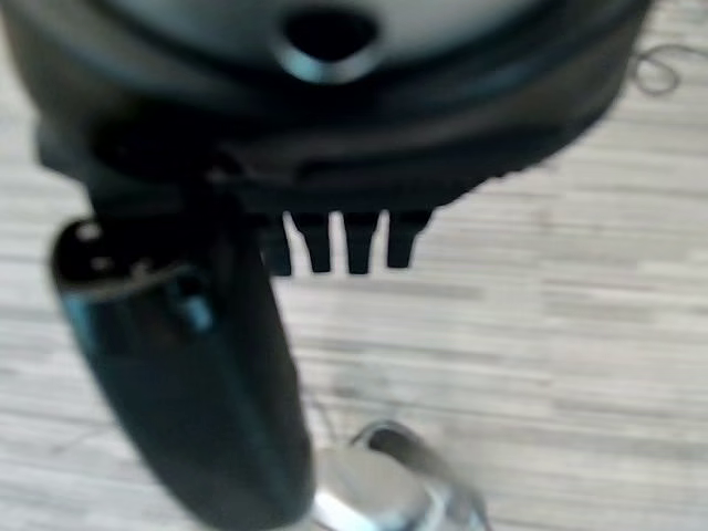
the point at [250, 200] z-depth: 6.3 cm.
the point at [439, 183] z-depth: 6.6 cm.
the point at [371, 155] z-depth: 5.5 cm.
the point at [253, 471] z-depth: 7.7 cm.
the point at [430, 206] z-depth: 7.6 cm.
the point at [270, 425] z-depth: 7.0 cm.
